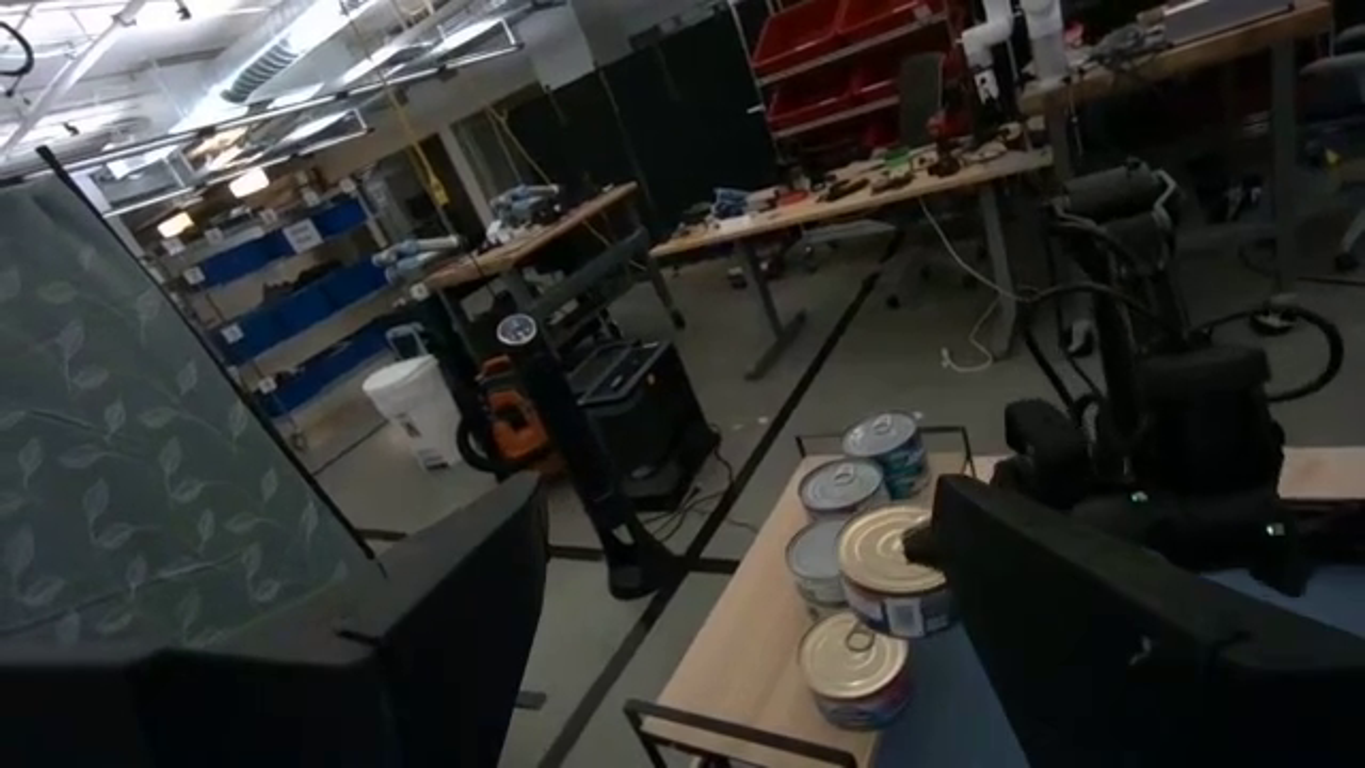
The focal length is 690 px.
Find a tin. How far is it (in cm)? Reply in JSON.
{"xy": [898, 596], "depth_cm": 43.9}
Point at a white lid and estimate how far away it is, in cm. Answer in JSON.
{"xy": [406, 372], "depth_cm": 365.6}
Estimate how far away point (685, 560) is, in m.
2.427
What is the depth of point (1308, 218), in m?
2.747
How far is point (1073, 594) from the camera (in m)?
0.075
